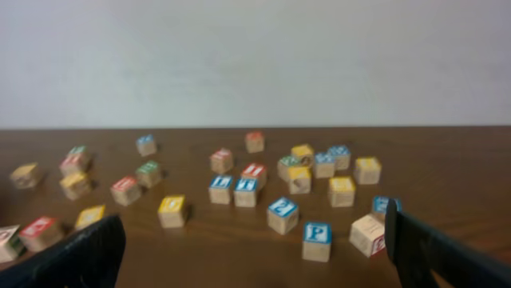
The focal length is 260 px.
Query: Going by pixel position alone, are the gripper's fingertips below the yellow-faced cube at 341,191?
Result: Yes.
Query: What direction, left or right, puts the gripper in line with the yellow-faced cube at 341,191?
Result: Right, that's it.
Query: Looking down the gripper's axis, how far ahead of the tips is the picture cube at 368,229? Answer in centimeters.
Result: Something like 15.6 cm.
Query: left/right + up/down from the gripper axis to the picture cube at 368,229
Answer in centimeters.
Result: To center the picture cube at 368,229 on the tool axis, the gripper moves 13.1 cm right and 14.1 cm down.
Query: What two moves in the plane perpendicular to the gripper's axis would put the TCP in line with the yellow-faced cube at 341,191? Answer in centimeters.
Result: Move the gripper 12.1 cm right and 14.0 cm down.
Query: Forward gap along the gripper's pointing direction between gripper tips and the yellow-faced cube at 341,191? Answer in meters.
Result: Roughly 0.229 m.
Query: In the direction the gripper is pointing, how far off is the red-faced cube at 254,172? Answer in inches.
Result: Close to 11.3 in.
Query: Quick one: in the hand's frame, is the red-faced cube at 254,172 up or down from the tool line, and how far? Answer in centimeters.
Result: In the gripper's frame, the vertical correction needed to align with the red-faced cube at 254,172 is 14.5 cm down.
